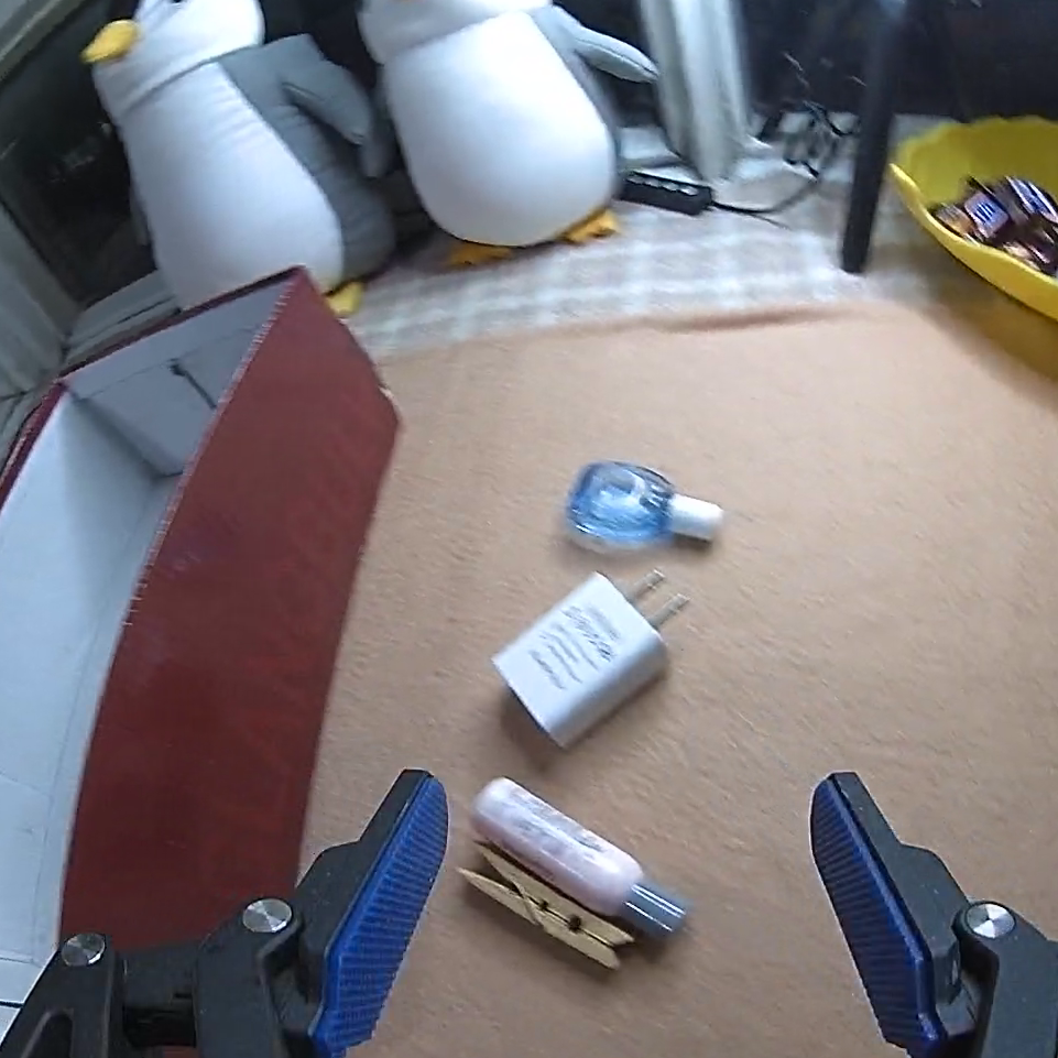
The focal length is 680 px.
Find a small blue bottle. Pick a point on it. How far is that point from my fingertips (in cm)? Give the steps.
Where the fingertips would meet: at (632, 793), depth ≈ 12.9 cm
Small blue bottle: at (630, 503), depth ≈ 25.0 cm
Forward = object depth - fingertip depth = 25.0 - 12.9 = 12.1 cm
Right of the fingertips ≈ 0.0 cm
Down from the fingertips ≈ -7.5 cm
Straight-line distance = √(forward² + right² + down²) = √(12.1² + 0.0² + (-7.5)²) = 14.2 cm
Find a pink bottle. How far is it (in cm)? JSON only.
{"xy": [575, 861], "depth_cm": 18.7}
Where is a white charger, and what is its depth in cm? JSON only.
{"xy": [586, 657], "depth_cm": 21.4}
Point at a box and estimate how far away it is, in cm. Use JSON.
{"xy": [239, 613], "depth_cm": 20.2}
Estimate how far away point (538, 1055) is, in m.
0.178
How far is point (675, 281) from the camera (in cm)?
33.0
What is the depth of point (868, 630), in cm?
22.3
